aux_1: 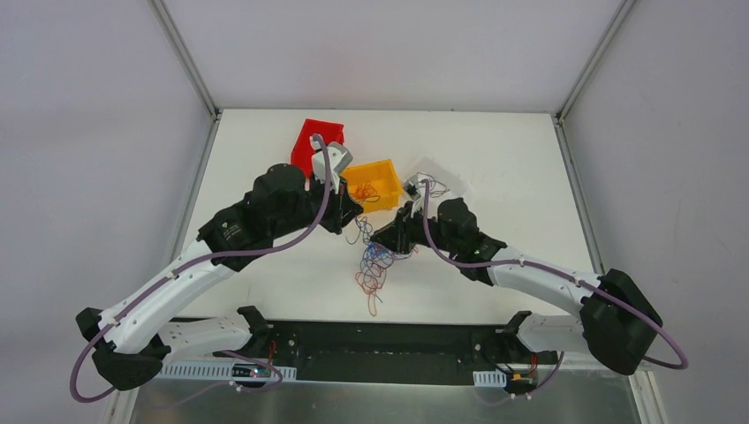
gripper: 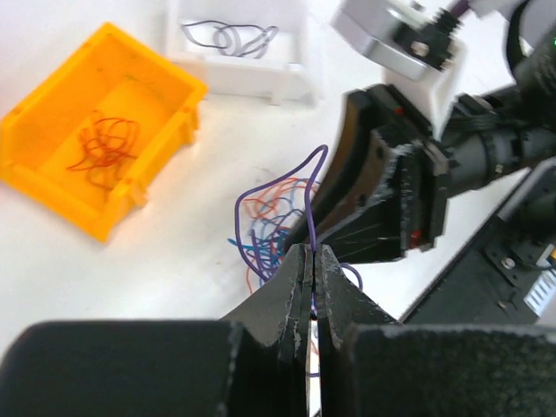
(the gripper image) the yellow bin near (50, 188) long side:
18.0 cm
